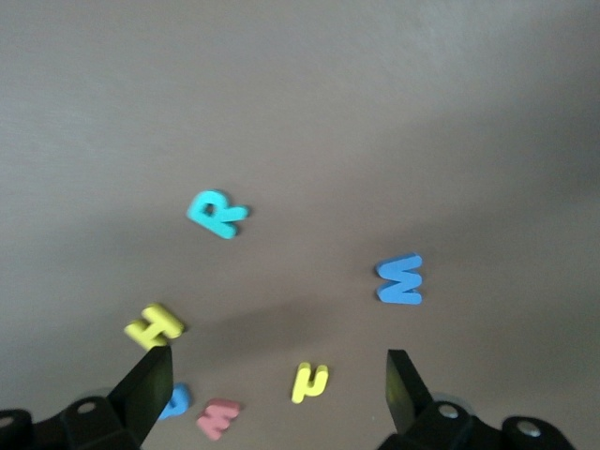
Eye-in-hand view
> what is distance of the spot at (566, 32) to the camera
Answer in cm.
22.9
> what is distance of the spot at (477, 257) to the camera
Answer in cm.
27.0
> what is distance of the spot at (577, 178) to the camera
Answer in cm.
25.5
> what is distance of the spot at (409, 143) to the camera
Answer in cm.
24.6
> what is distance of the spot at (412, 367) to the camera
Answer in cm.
13.1
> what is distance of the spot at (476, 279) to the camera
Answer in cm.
27.5
